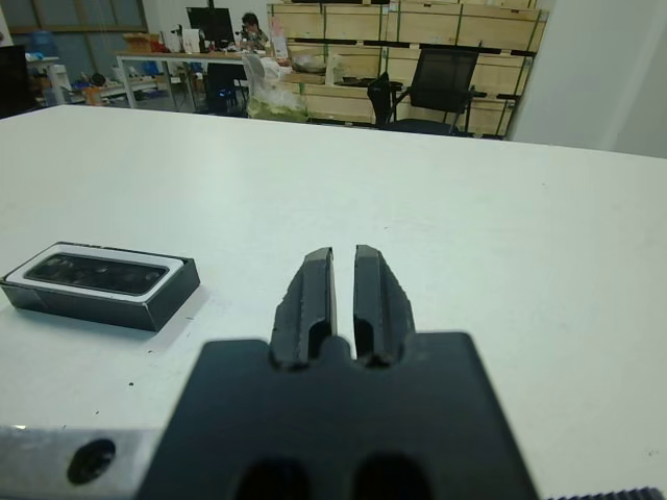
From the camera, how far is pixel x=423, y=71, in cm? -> 225.9 centimeters.
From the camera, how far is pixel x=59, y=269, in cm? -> 19.5 centimeters.
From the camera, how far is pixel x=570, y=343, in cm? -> 19.0 centimeters.
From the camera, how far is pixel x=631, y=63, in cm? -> 163.1 centimeters.
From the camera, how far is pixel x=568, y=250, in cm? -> 27.8 centimeters.
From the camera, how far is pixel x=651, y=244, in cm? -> 29.3 centimeters.
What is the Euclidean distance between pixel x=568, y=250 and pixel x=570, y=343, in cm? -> 12.5 centimeters.
